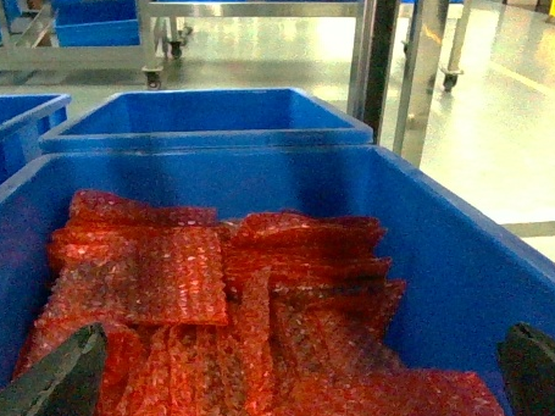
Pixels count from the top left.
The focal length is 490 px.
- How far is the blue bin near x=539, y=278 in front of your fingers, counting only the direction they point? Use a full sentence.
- To be level with the blue bin near x=539, y=278, the gripper must still advance 12.6 centimetres.
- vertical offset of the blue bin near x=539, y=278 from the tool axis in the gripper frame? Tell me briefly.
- Move 7.6 centimetres down.
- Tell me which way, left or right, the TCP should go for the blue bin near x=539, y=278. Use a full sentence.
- Relative to the gripper, the blue bin near x=539, y=278 is on the right.
